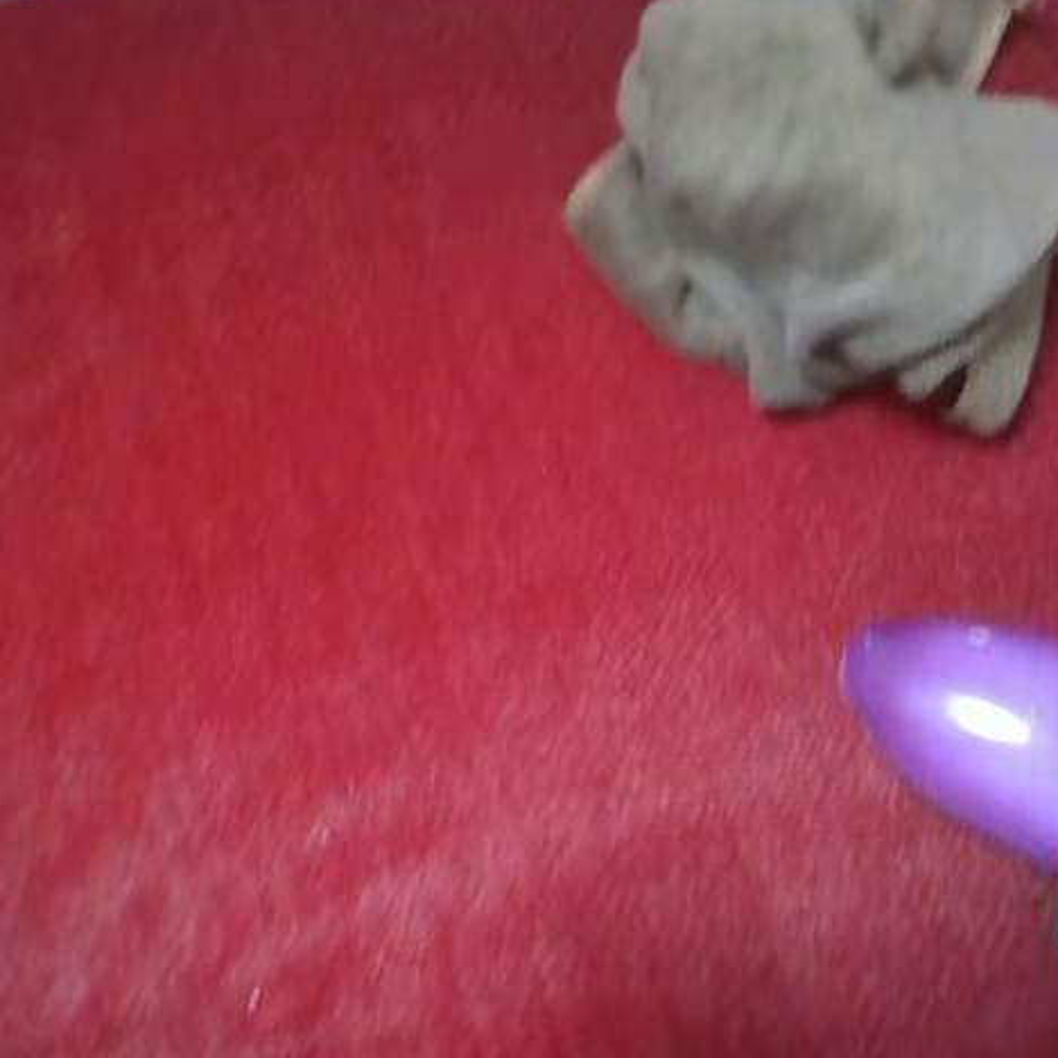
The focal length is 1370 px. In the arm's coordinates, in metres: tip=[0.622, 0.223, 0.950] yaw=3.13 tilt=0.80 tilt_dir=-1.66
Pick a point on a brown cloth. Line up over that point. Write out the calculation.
Brown cloth: pixel (848, 188)
Going straight down, the gripper lands at: (419, 981)
Error right in the image ≈ 0.091 m
Error up in the image ≈ 0.161 m
Image right, in the arm's axes = (cos(yaw), sin(yaw)) = (cos(3.13), sin(3.13)) = (-1.000, 0.012)
Image up, in the arm's axes = (-sin(yaw), cos(yaw)) = (-0.012, -1.000)
Move = error right × image right + error up × image up = 0.091 × (-1.000, 0.012) + 0.161 × (-0.012, -1.000) = (-0.093, -0.160) m
Target = tip + move = (0.622, 0.223) + (-0.093, -0.160) = (0.529, 0.063) m
Length of the move = √((-0.093)² + (-0.160)²) = 0.185 m
Lined up before the move (within 0.02 m)? 0.185 ≥ 0.02, so no
